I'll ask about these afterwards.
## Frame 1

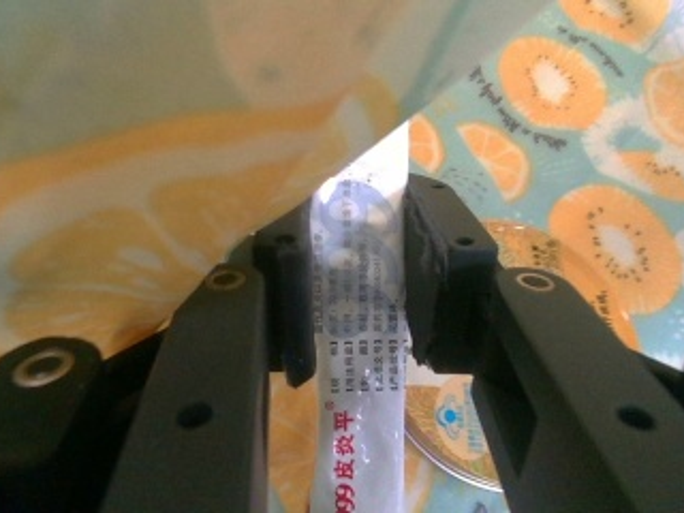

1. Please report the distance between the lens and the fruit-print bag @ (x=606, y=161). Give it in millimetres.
Estimated at 179 millimetres.
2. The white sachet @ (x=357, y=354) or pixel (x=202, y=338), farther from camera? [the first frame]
The white sachet @ (x=357, y=354) is the farther one.
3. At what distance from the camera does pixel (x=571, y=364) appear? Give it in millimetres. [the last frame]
Pixel (x=571, y=364) sits about 63 millimetres away.
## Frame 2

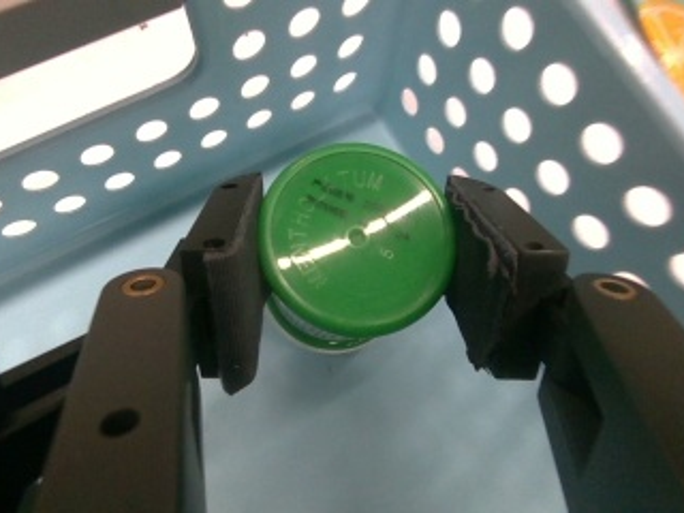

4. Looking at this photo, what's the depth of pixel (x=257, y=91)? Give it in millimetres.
Looks like 126 millimetres.
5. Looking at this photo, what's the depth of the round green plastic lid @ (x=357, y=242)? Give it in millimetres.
About 88 millimetres from the camera.
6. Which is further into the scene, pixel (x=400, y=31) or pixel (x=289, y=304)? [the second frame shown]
Pixel (x=400, y=31), by depth.
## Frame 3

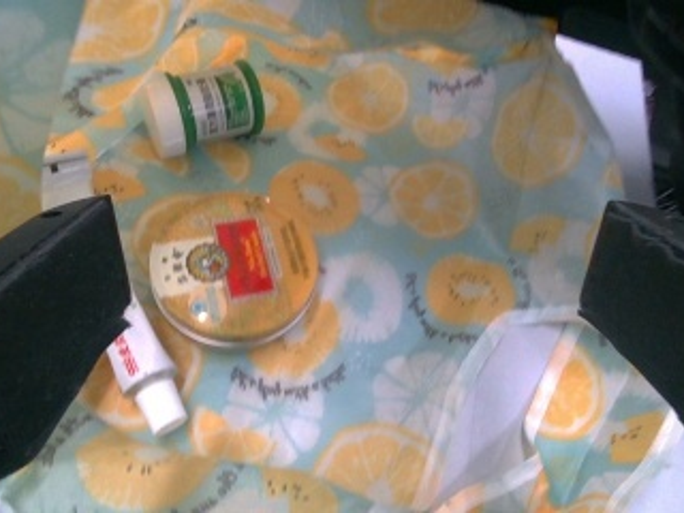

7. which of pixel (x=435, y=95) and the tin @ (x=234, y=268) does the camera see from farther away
Pixel (x=435, y=95) lies farther out.
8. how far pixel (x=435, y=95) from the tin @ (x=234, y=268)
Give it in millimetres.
About 161 millimetres apart.
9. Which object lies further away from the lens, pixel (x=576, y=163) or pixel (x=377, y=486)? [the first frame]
Pixel (x=576, y=163) is further away.
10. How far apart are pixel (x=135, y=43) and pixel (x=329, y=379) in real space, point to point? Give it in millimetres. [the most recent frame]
Straight line: 226 millimetres.
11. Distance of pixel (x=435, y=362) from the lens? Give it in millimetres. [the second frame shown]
148 millimetres from the camera.
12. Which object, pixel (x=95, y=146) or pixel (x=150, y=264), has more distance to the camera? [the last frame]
Farther: pixel (x=95, y=146)
